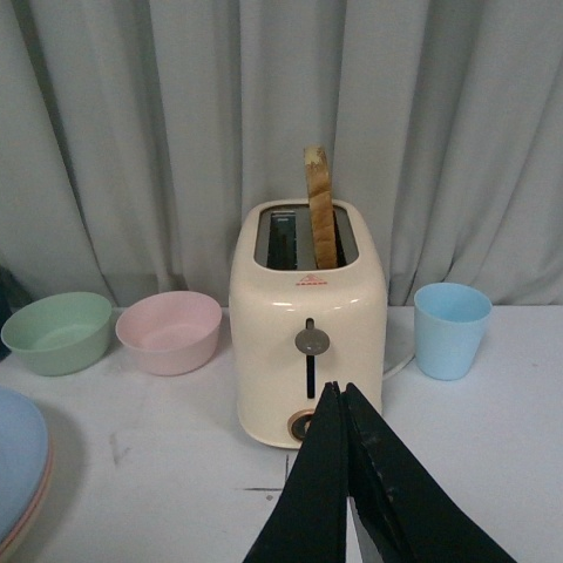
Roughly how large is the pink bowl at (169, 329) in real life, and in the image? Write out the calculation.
True size ≈ 11.6 cm
Edge pixels: (116, 333), (217, 333)
Size in pixels = 217 − 116 = 101 px
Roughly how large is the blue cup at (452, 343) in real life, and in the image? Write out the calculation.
True size ≈ 10.2 cm
Edge pixels: (452, 283), (452, 379)
Size in pixels = 379 − 283 = 96 px
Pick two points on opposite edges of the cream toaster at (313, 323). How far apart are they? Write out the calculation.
True size ≈ 12.1 cm
Edge pixels: (231, 323), (385, 323)
Size in pixels = 385 − 231 = 154 px
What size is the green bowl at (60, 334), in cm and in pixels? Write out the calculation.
True size ≈ 11.0 cm
Edge pixels: (8, 347), (111, 322)
Size in pixels = √((111 − 8)² + (347 − 322)²) = 106 px
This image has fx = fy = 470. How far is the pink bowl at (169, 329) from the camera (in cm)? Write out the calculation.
Depth = focal length × true size / size in pixels = 470 × 11.6 / 101 = 54.0 cm
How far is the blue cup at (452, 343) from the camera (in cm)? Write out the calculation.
Depth = focal length × true size / size in pixels = 470 × 10.2 / 96 = 49.9 cm
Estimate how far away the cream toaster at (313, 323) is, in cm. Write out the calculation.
Depth = focal length × true size / size in pixels = 470 × 12.1 / 154 = 36.9 cm
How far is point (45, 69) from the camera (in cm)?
47.2
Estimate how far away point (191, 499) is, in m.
0.382
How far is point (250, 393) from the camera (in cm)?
39.1
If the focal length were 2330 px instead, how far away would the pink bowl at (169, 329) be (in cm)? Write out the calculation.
Depth = focal length × true size / size in pixels = 2330 × 11.6 / 101 = 267.6 cm
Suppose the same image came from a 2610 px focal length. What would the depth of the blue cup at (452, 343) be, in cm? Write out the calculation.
Depth = focal length × true size / size in pixels = 2610 × 10.2 / 96 = 277.3 cm
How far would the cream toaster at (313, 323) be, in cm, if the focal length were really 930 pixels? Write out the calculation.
Depth = focal length × true size / size in pixels = 930 × 12.1 / 154 = 73.1 cm
